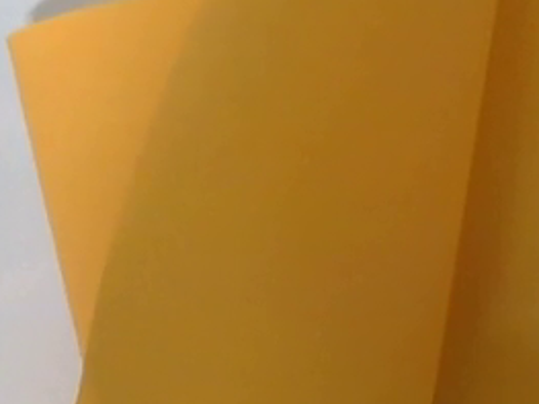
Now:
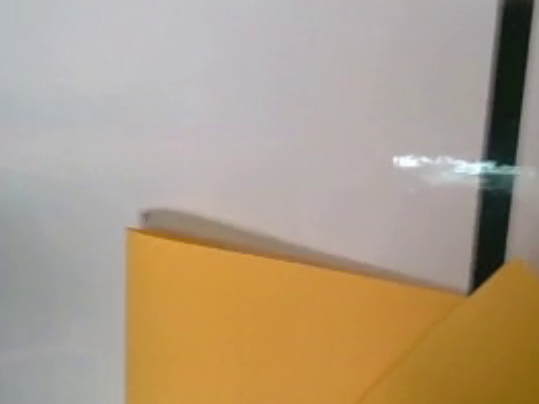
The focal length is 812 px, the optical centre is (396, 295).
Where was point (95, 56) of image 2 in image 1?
out of view
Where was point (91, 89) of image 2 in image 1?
out of view
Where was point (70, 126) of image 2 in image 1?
out of view
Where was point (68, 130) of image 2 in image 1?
out of view
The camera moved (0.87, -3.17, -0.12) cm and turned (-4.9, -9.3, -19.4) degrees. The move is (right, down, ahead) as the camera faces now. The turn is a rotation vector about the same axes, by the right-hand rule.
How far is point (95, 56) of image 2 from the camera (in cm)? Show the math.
Match in image 1: out of view, so can't triangulate
Depth by eye ≈ 11.6 cm
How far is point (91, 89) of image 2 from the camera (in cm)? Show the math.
Match in image 1: out of view, so can't triangulate
Depth by eye ≈ 11.8 cm
